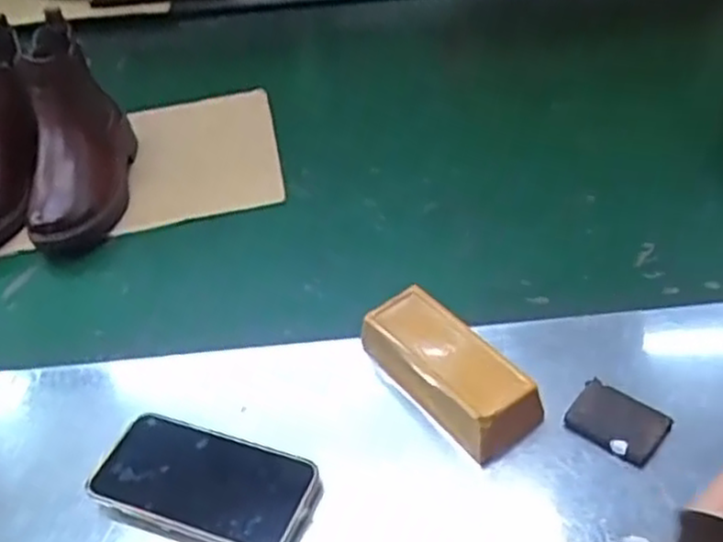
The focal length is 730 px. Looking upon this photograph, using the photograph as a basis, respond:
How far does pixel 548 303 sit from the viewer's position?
2.243ft

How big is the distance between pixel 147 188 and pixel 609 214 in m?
0.513

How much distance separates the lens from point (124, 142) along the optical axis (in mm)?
913

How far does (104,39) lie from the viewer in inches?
47.28

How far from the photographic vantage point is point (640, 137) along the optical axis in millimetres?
1122

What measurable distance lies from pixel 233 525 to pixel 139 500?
0.071 m

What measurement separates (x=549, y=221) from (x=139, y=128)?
20.53 inches

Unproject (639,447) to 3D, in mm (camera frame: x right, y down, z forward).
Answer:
(207, 130, 516)

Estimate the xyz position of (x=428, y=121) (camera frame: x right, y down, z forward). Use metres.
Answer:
(0.113, -0.239, 1.215)

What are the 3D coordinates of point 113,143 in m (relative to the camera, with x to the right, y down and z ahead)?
(-0.280, -0.142, 0.888)

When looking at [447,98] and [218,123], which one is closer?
[218,123]

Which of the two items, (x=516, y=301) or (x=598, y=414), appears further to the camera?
(x=516, y=301)

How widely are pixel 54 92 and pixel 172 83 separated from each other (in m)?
0.407

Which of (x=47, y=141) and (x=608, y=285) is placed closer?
(x=608, y=285)

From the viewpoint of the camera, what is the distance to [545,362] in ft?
1.938

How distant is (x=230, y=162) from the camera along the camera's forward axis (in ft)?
2.835

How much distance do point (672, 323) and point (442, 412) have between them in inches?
8.43

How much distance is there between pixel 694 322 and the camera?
0.603 metres

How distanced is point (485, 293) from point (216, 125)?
36.9 cm

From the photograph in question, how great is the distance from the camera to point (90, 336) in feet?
2.446

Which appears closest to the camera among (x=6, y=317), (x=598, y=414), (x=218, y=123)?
(x=598, y=414)

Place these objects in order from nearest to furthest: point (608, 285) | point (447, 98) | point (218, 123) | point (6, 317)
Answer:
point (608, 285) → point (6, 317) → point (218, 123) → point (447, 98)

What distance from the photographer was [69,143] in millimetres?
832
